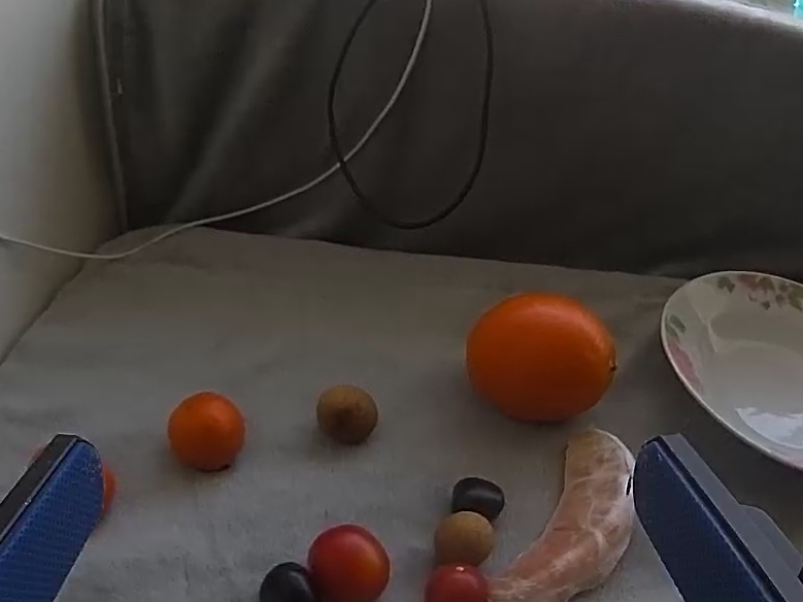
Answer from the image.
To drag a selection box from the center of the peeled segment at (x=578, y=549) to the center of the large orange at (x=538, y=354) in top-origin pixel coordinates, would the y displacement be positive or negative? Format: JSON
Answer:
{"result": "negative"}
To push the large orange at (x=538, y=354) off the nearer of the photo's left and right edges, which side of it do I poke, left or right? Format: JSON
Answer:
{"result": "left"}
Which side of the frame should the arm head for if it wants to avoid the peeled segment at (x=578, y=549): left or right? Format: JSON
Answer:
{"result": "left"}
